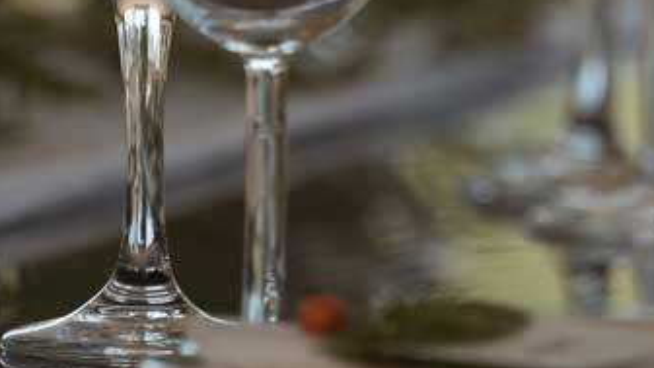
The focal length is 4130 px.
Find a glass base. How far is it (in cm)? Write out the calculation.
Position in the image: (106, 333)
Opposite edges: (0, 361), (209, 314)
Span in the image = √((209 - 0)² + (361 - 314)²) = 214 px
Actual span ≈ 5.1 cm
Distance from the camera = focal length · actual span / span in the image = 4130 · 5.1 / 214 = 98.4 cm
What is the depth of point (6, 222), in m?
1.14
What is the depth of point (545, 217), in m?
1.17
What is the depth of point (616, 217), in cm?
115.1
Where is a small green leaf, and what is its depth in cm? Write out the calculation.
Position in the image: (427, 326)
Opposite edges: (327, 339), (526, 314)
Span in the image = √((526 - 327)² + (339 - 314)²) = 201 px
Actual span ≈ 4.2 cm
Distance from the camera = focal length · actual span / span in the image = 4130 · 4.2 / 201 = 86.3 cm
